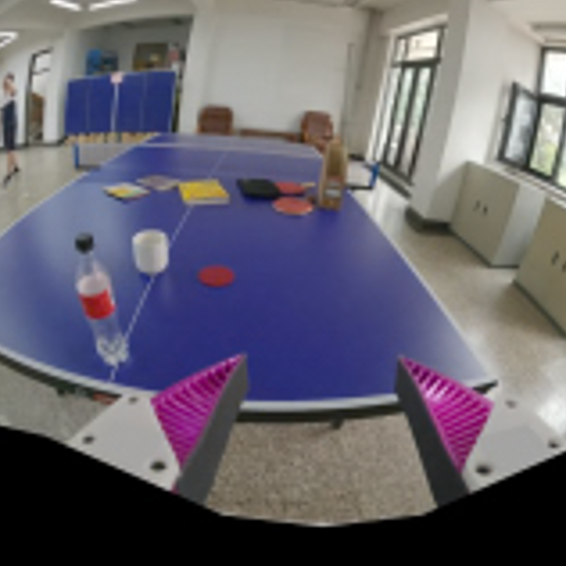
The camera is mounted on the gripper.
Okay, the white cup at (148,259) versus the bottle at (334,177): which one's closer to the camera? The white cup
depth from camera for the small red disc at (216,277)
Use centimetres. ~78 centimeters
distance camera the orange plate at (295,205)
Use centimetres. ~128 centimeters
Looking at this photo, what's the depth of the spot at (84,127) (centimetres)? ~572 centimeters
